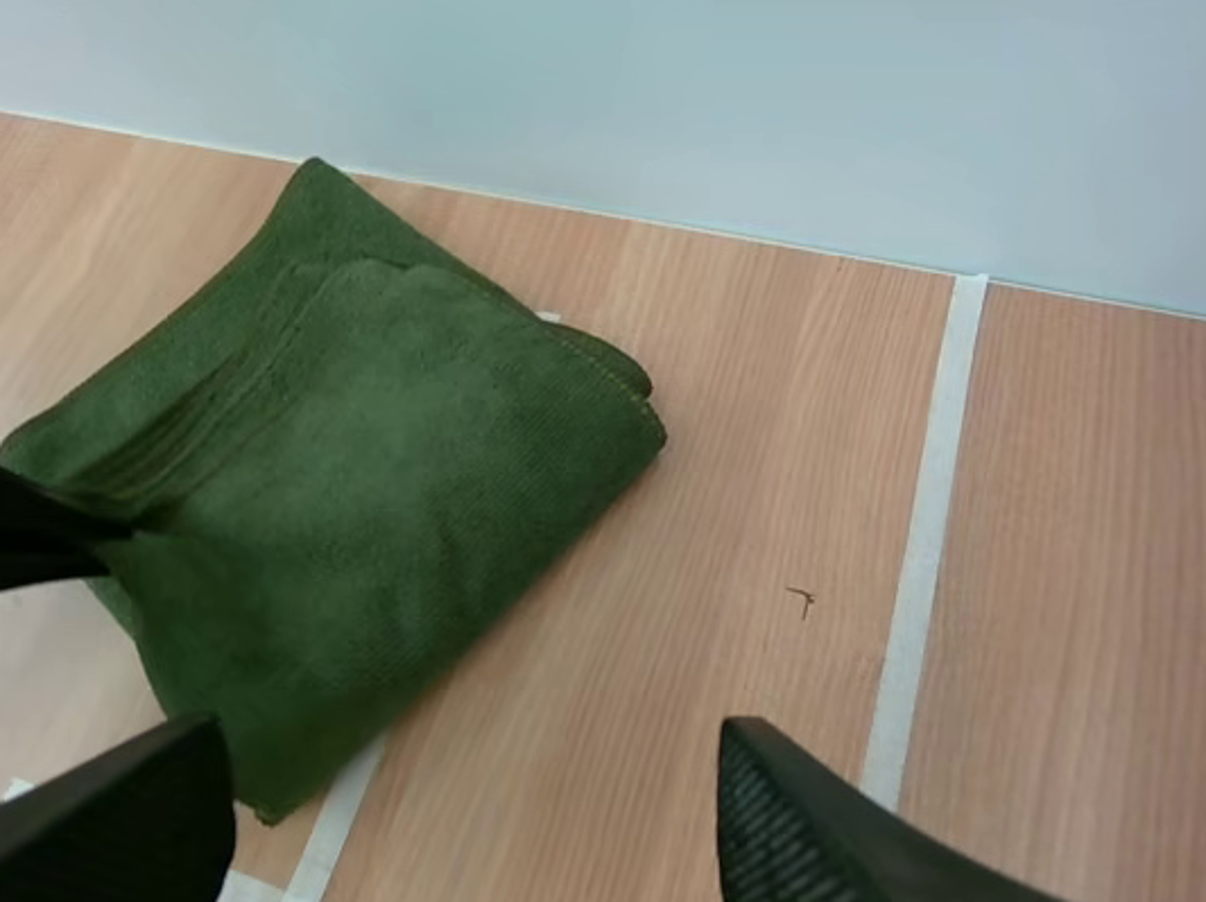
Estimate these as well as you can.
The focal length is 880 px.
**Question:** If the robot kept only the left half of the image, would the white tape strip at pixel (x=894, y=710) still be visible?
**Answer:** no

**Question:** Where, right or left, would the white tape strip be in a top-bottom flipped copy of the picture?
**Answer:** right

